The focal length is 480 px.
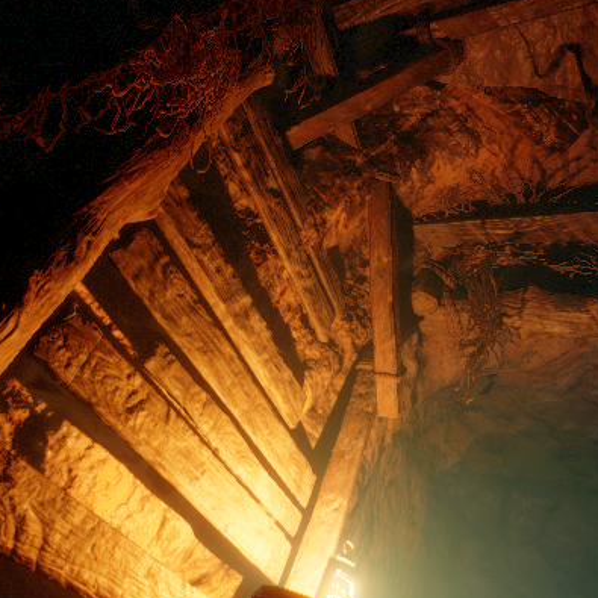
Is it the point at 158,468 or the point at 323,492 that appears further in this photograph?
the point at 323,492

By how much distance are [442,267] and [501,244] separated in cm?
50

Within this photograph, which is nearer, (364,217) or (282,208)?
(282,208)

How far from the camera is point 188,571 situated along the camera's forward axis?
3.23 m

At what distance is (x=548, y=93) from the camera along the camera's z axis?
11.0 feet

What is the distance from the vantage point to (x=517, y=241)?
406 cm

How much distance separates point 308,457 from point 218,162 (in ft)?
7.67

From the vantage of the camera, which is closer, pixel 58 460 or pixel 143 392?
pixel 143 392

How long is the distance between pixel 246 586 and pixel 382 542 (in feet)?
8.17

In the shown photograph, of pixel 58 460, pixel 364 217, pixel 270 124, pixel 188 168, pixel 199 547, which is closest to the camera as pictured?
pixel 58 460

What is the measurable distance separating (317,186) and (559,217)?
1.87 m

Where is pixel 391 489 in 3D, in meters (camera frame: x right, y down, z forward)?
(1.05, 2.21, 5.84)

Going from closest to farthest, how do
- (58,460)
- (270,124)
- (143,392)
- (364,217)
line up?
(143,392) → (58,460) → (270,124) → (364,217)

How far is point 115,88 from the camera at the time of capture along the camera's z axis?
1.38 m

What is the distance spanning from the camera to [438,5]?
3.17 meters

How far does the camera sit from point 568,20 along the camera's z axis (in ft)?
10.1

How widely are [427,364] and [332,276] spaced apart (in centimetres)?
200

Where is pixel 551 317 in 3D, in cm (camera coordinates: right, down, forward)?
(196, 13, 395)

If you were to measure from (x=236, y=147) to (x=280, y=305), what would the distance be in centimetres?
117

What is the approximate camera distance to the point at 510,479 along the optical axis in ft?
27.2

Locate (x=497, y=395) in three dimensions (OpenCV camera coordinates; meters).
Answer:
(2.41, 1.17, 6.18)

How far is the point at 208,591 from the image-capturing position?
3.37 metres

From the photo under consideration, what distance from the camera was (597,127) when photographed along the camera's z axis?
137 inches
